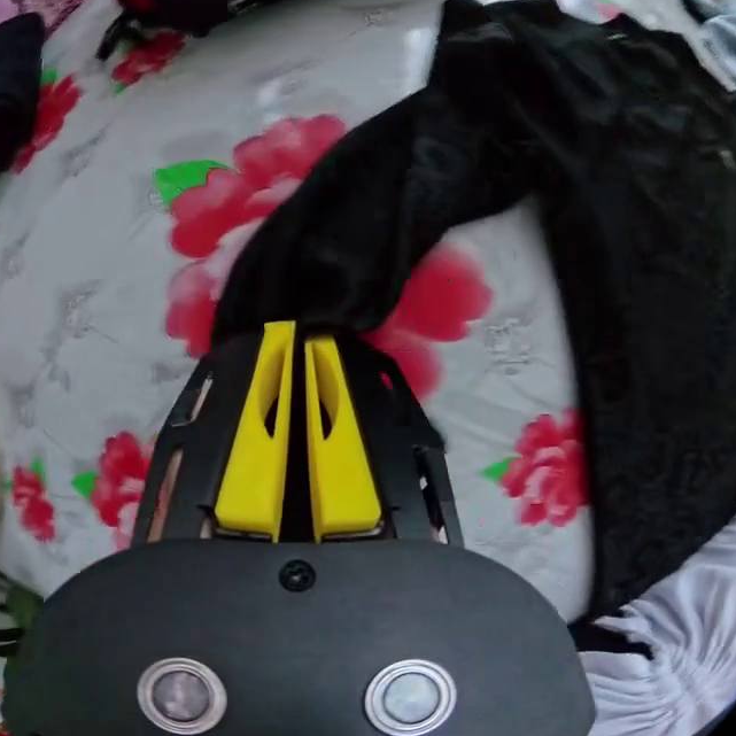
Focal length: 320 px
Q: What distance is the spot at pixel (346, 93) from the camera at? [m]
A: 0.172 metres
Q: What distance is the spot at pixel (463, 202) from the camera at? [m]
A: 0.181 metres
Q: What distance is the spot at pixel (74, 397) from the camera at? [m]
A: 0.179 metres
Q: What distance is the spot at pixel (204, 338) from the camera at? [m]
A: 0.179 metres
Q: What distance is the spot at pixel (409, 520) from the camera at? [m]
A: 0.068 metres
